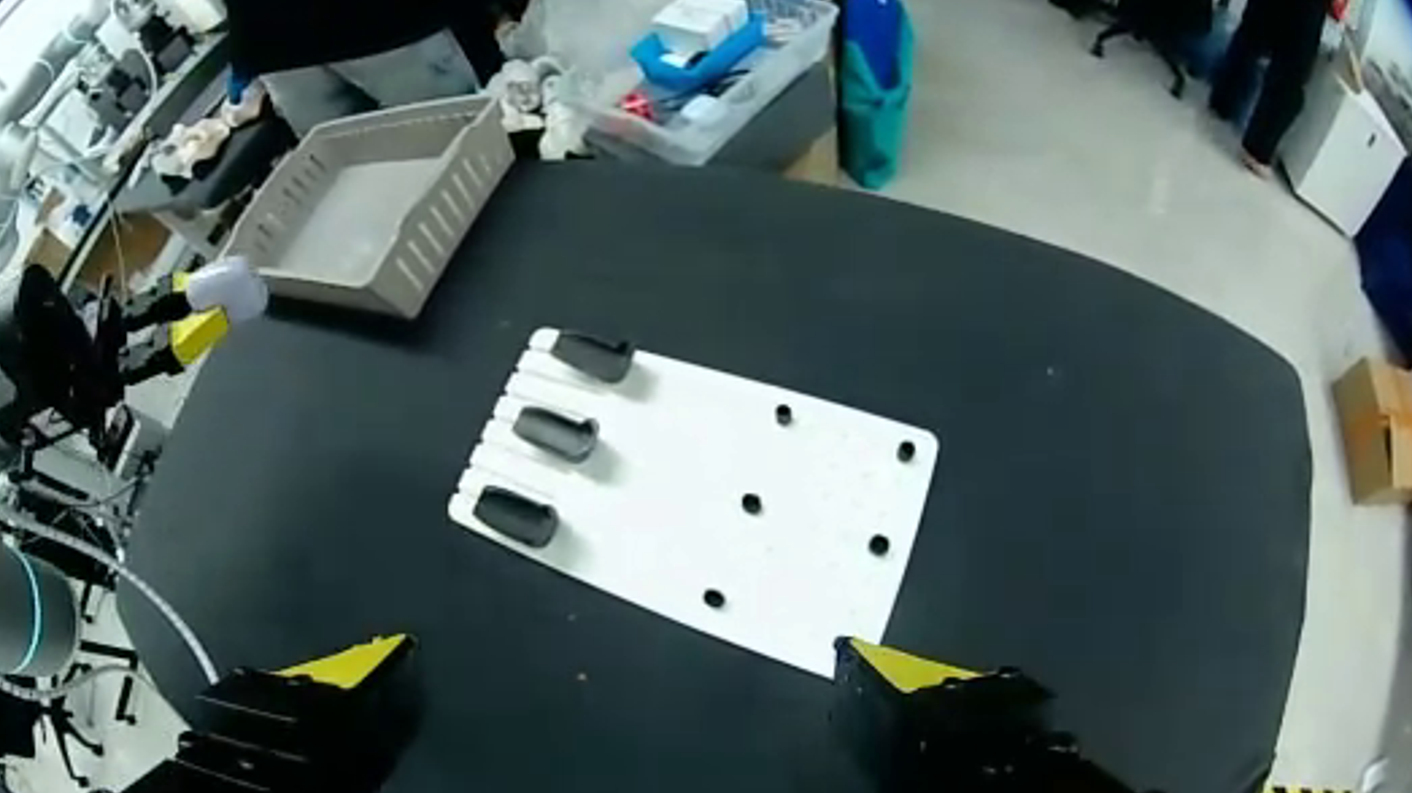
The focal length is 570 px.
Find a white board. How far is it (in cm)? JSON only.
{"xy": [805, 543], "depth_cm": 31.8}
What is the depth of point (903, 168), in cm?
131.1
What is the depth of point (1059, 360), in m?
0.312
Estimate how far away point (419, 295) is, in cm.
49.1
